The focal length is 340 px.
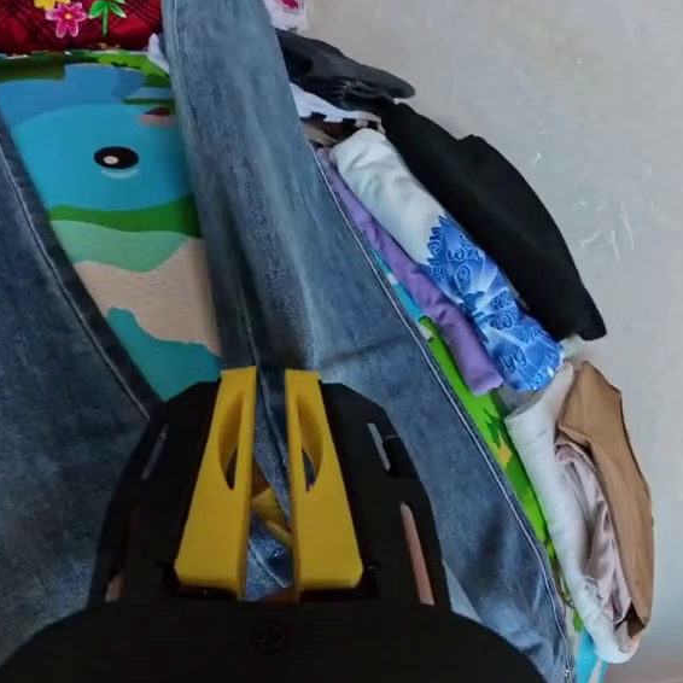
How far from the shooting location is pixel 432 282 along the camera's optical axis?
0.386m

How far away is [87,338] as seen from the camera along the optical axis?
17.6 centimetres

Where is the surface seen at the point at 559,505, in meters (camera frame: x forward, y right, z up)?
(0.353, 0.282, -0.190)

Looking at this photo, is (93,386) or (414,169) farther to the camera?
(414,169)

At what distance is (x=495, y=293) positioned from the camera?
13.26 inches

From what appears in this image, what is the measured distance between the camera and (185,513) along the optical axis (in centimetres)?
6.1

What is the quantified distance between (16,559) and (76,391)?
0.342 ft

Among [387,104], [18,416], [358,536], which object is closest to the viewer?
[358,536]

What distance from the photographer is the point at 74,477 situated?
0.134m

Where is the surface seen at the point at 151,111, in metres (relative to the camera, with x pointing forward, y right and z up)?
(0.347, -0.233, 0.316)

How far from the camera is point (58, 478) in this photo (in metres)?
0.129

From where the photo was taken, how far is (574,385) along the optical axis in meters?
0.463

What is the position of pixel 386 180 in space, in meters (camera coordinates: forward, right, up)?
(0.381, 0.059, 0.188)

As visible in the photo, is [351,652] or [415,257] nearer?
[351,652]

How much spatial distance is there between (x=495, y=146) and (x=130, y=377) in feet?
2.354

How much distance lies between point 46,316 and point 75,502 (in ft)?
0.405

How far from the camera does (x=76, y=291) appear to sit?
0.187 m

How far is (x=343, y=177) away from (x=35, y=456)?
1.385 feet

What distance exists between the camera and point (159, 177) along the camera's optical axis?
0.959 ft

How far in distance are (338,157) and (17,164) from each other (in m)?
0.360

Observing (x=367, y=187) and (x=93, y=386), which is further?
(x=367, y=187)

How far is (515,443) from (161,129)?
1.910 ft

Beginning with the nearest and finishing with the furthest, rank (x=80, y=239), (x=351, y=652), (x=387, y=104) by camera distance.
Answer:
(x=351, y=652), (x=80, y=239), (x=387, y=104)
